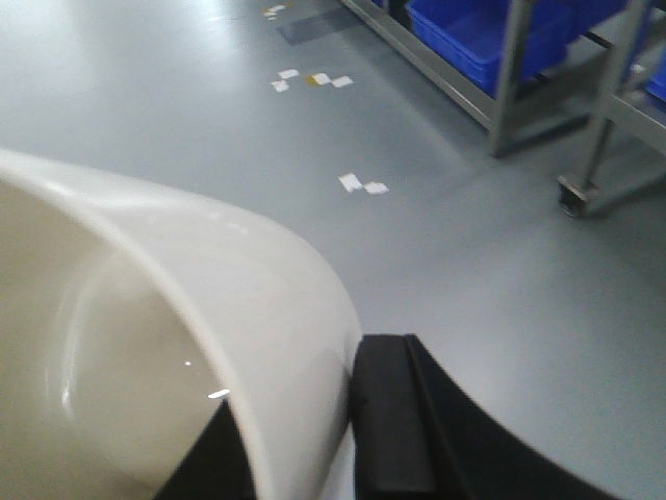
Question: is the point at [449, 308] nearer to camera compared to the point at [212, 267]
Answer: No

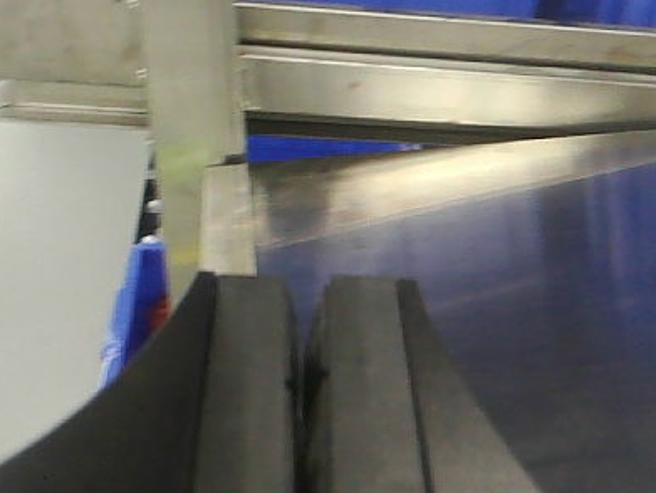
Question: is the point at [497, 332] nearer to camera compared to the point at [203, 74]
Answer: Yes

